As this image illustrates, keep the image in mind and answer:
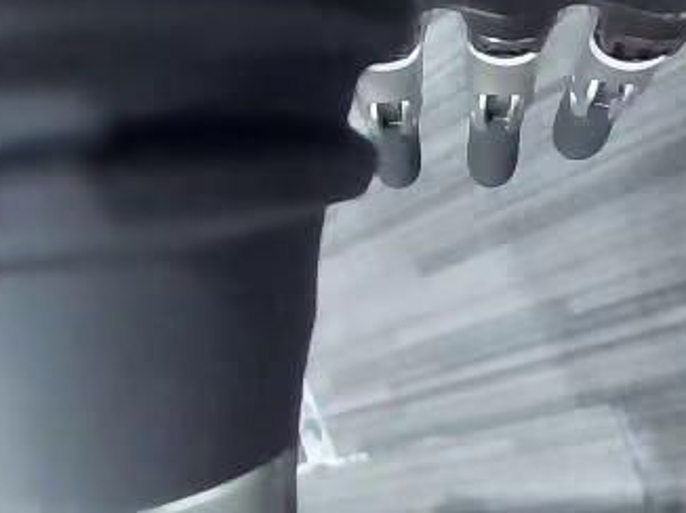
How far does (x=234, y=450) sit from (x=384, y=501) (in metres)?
0.874

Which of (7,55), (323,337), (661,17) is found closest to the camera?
(7,55)

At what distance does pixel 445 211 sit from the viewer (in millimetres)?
726

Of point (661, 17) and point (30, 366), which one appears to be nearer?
point (30, 366)

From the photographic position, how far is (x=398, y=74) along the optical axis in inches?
6.56

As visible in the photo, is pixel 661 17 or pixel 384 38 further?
pixel 661 17

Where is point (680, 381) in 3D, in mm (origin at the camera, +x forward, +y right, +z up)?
(579, 330, -122)

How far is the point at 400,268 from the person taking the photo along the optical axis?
78.0cm

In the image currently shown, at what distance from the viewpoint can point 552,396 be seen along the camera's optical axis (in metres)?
0.672

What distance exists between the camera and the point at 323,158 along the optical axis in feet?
0.205

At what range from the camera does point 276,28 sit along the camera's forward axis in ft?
0.183

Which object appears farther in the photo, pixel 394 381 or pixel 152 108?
pixel 394 381

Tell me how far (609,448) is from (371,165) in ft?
2.190

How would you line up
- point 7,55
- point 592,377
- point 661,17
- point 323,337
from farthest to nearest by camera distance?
point 323,337
point 592,377
point 661,17
point 7,55

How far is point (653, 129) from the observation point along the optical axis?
0.563 m

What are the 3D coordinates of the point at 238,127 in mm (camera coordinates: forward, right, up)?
(57, -9, 11)

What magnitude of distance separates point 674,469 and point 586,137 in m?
0.551

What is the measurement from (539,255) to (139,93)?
0.645 m

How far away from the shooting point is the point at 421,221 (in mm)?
749

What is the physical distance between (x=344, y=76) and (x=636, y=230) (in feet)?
1.946

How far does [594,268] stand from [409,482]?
40.0 centimetres

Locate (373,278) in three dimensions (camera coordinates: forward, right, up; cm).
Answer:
(81.2, 4.0, -2.8)

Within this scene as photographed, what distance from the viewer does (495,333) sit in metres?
0.705
